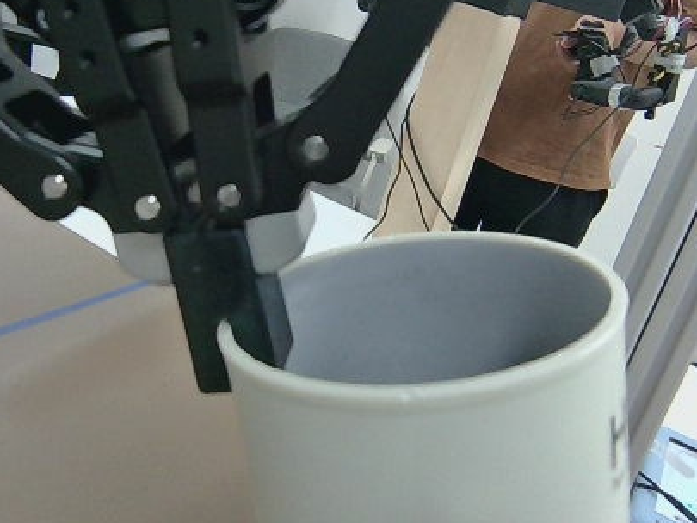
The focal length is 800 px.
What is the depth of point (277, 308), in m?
0.162
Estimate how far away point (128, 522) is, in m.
0.461
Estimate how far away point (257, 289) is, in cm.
15.5
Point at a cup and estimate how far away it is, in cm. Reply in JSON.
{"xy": [436, 436], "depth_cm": 11.9}
